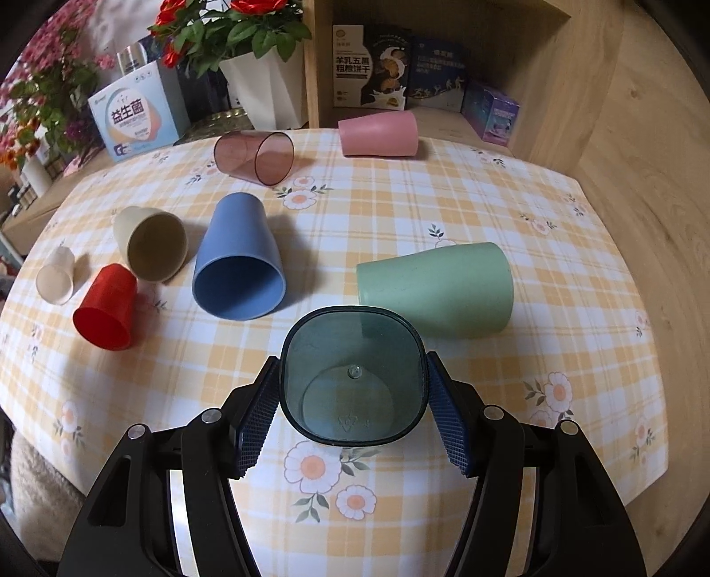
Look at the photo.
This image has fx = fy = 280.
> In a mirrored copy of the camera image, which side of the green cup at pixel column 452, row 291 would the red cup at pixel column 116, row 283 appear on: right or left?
Right
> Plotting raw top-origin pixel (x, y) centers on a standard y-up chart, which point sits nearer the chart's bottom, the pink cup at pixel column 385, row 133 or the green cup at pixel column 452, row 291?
The pink cup
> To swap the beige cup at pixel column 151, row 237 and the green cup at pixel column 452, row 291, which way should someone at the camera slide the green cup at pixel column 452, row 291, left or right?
Left
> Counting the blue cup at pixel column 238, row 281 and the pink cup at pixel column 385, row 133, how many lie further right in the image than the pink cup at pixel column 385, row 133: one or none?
None
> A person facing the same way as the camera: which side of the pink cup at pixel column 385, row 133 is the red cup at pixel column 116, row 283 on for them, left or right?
Left
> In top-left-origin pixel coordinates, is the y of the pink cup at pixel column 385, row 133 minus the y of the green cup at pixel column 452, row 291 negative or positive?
Negative
